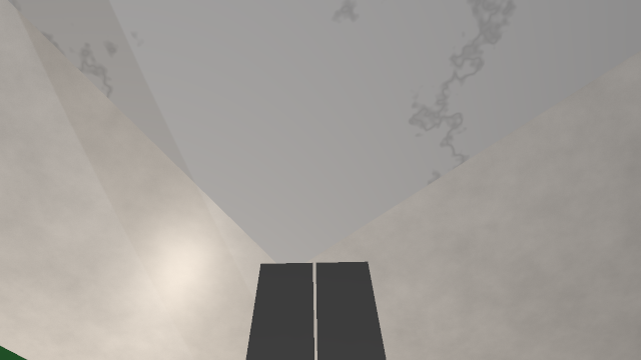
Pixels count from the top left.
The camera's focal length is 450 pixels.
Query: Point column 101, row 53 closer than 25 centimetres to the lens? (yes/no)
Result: No.
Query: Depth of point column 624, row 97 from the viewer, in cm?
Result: 40.1 centimetres.
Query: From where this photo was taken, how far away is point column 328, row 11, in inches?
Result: 14.2 inches.
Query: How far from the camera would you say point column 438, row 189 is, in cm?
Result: 43.9 centimetres.
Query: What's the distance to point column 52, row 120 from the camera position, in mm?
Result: 396 millimetres.
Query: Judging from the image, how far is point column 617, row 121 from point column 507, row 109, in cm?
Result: 10.6 centimetres.
